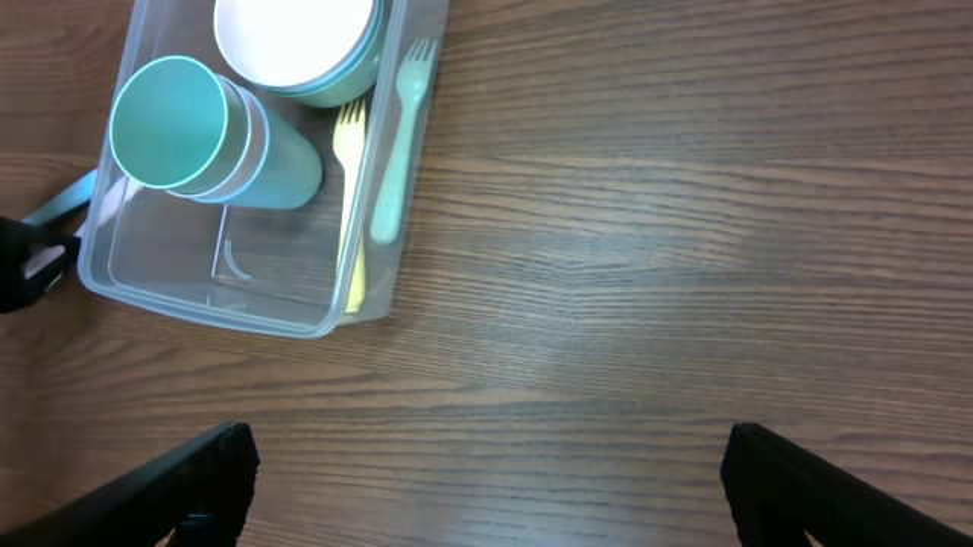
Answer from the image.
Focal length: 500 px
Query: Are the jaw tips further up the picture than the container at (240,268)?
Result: no
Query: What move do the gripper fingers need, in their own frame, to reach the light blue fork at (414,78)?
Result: 4.5cm left, 5.3cm up, 26.6cm forward
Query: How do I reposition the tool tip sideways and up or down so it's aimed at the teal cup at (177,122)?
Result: 19.2cm left, 2.9cm up
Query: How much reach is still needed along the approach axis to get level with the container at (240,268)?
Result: 28.7cm
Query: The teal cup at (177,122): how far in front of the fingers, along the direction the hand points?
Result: 24.4cm
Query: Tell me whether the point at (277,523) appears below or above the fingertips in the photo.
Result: below
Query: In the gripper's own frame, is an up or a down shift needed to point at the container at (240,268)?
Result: down
